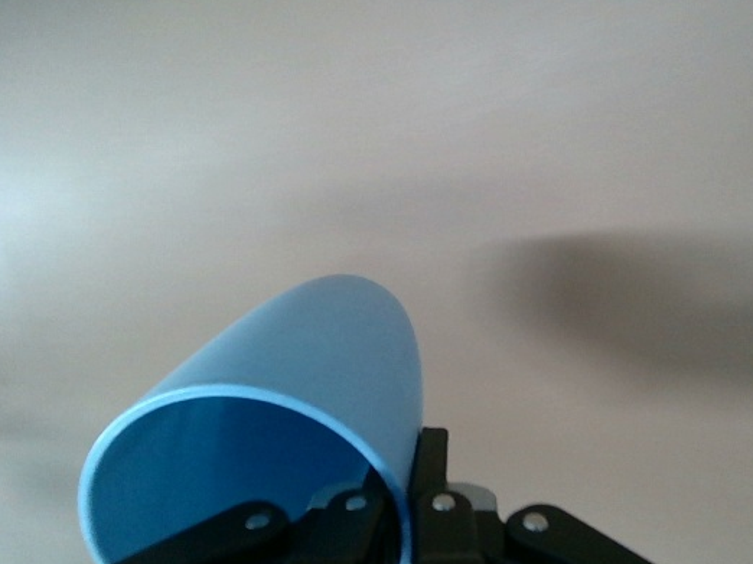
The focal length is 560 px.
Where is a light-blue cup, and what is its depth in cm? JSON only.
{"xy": [300, 400], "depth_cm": 11.0}
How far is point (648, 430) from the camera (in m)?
0.284
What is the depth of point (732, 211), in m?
0.234
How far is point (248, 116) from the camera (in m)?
0.360
